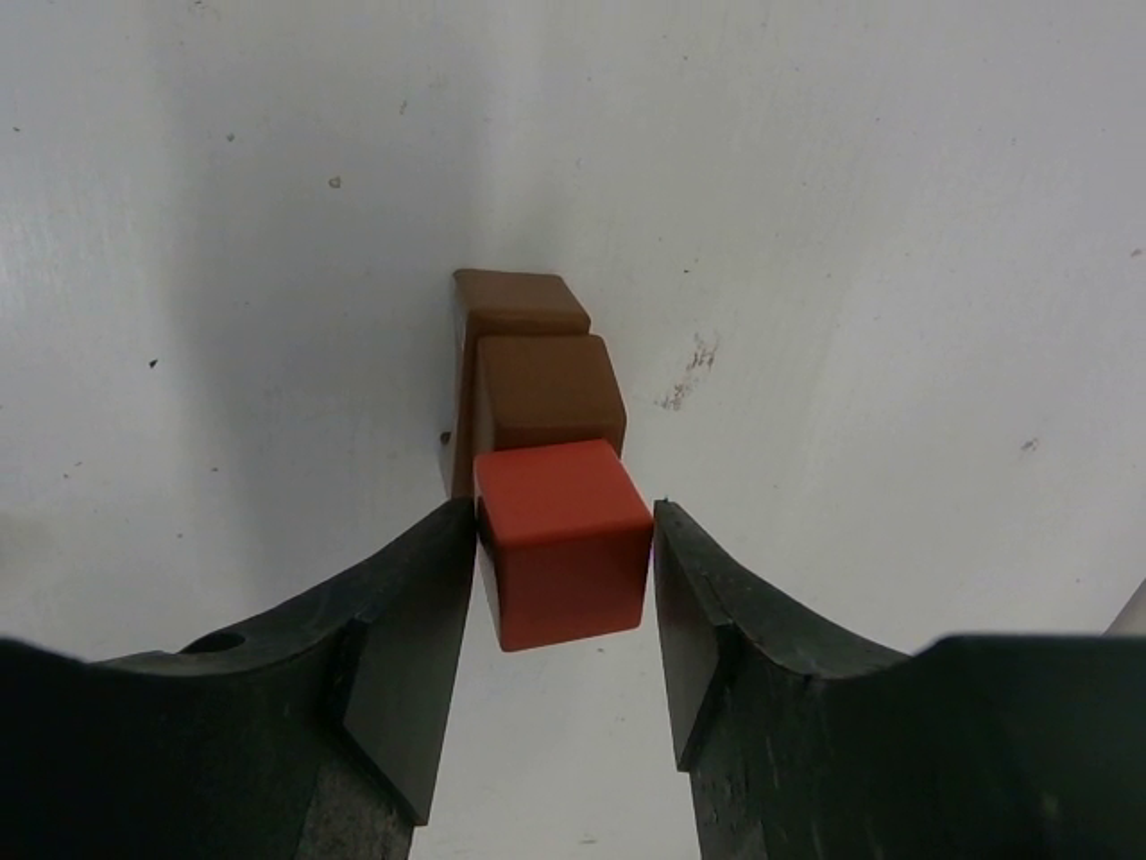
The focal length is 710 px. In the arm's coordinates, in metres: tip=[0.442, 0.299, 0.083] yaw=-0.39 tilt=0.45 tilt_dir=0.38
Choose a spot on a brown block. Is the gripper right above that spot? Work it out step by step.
Brown block: at (547, 389)
Spot straight below the gripper: (561, 515)
Error right in the image: about 0.002 m
Error up in the image: about 0.020 m
Image right, in the arm's axes = (cos(yaw), sin(yaw)) = (cos(-0.39), sin(-0.39)) = (0.925, -0.380)
Image up, in the arm's axes = (-sin(yaw), cos(yaw)) = (0.380, 0.925)
Move = error right * image right + error up * image up = 0.002 * (0.925, -0.380) + 0.020 * (0.380, 0.925) = (0.009, 0.018) m
Target = tip + move = (0.442, 0.299) + (0.009, 0.018) = (0.451, 0.317) m
Distance to move = sqrt(0.009^2 + 0.018^2) = 0.02012 m
Lined up (within 0.02 m)? 0.02012 >= 0.02, so no
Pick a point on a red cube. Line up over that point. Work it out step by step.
Red cube: at (566, 520)
Spot straight below the gripper: (561, 515)
Error right in the image: about -0.004 m
Error up in the image: about 0.013 m
Image right, in the arm's axes = (cos(yaw), sin(yaw)) = (cos(-0.39), sin(-0.39)) = (0.925, -0.380)
Image up, in the arm's axes = (-sin(yaw), cos(yaw)) = (0.380, 0.925)
Move = error right * image right + error up * image up = -0.004 * (0.925, -0.380) + 0.013 * (0.380, 0.925) = (0.001, 0.014) m
Target = tip + move = (0.442, 0.299) + (0.001, 0.014) = (0.443, 0.313) m
Distance to move = sqrt(0.001^2 + 0.014^2) = 0.014 m
Already lined up (within 0.02 m)? 0.014 < 0.02, so yes
